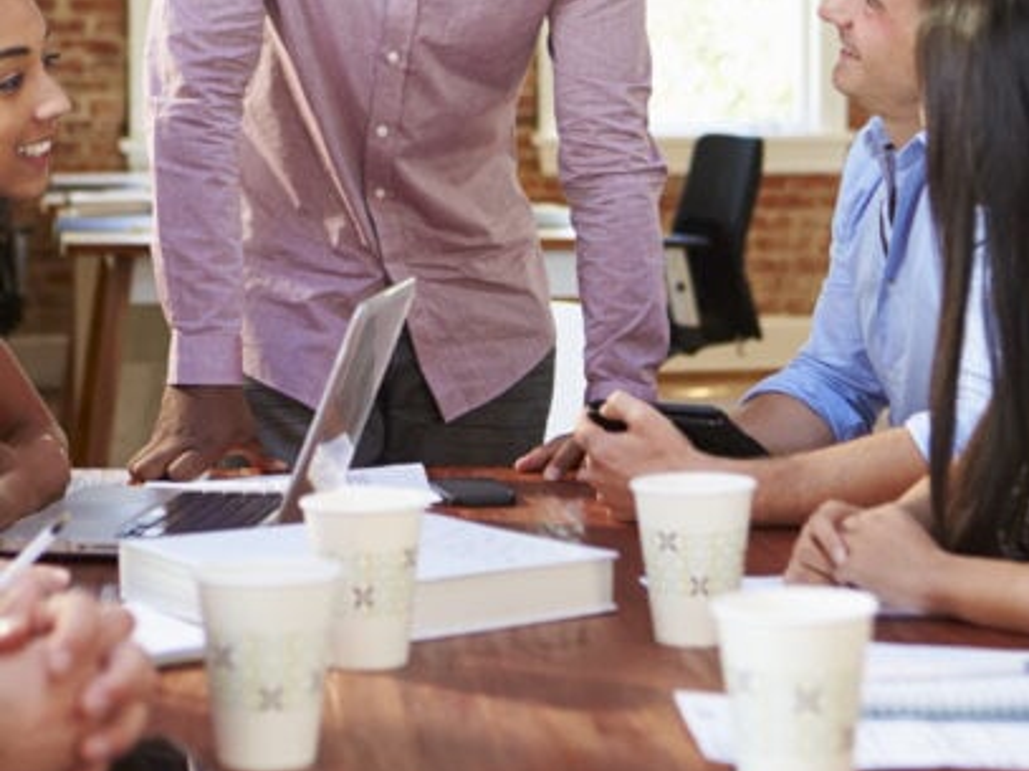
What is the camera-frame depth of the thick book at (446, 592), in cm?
175.2
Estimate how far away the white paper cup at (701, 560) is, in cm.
164.9
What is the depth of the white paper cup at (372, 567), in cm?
156.2
